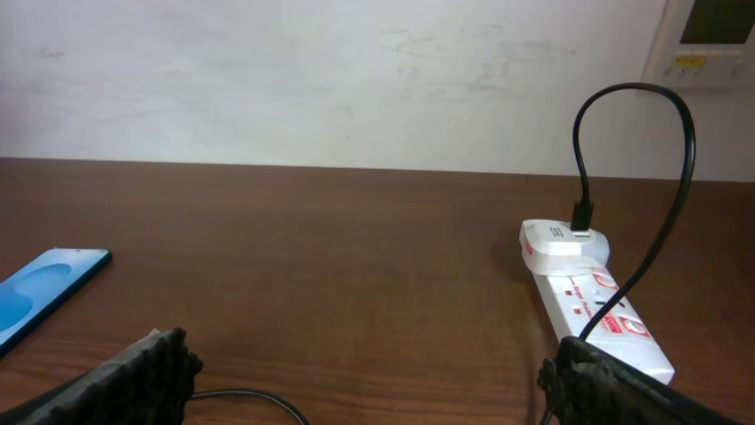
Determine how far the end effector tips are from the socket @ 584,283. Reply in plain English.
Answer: Right now, the socket @ 584,283 is 31 cm from the gripper tips.
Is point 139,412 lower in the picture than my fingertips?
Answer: Yes.
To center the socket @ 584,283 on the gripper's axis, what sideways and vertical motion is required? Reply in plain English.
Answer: To line the gripper up with the socket @ 584,283 in its own frame, it should move 19 cm right and 13 cm down.
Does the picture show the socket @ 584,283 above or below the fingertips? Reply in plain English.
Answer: In the picture, the socket @ 584,283 is above the fingertips.
